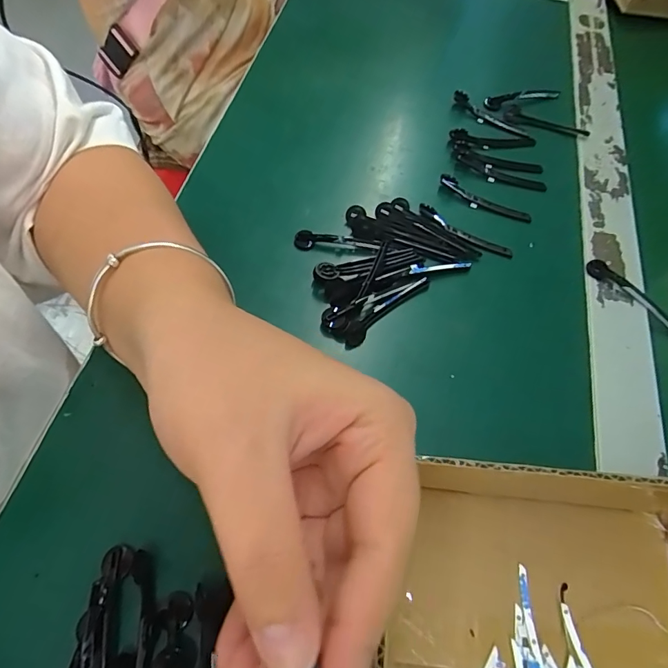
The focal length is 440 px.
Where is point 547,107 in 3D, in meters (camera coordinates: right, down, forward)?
(0.192, -0.204, 0.397)

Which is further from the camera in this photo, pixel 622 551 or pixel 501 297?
pixel 501 297

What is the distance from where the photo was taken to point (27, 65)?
0.223 metres

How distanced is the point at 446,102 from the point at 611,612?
1.320ft

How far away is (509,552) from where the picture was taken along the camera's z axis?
216mm

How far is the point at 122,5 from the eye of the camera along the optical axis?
58.6cm

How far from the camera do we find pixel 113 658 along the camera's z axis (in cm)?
19.4

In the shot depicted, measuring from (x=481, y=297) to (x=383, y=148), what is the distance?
152mm

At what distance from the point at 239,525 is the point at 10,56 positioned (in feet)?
0.815

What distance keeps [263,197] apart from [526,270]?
202 mm

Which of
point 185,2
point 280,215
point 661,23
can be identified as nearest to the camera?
point 280,215

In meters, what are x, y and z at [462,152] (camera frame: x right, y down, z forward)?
(0.106, -0.149, 0.362)

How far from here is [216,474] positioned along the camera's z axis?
0.354 feet

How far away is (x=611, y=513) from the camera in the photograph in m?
0.226

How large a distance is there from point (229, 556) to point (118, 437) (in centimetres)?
17.9

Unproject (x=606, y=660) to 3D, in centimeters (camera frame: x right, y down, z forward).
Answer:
(12.2, 14.6, 19.8)

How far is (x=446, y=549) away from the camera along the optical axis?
0.216 metres

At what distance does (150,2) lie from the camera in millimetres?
593

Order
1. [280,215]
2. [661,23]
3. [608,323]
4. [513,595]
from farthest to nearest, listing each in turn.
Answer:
[661,23] > [280,215] > [608,323] > [513,595]

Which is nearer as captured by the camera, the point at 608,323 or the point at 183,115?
the point at 608,323

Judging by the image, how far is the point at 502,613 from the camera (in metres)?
0.204

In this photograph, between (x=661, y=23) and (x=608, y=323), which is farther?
(x=661, y=23)

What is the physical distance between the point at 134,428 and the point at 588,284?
1.023ft
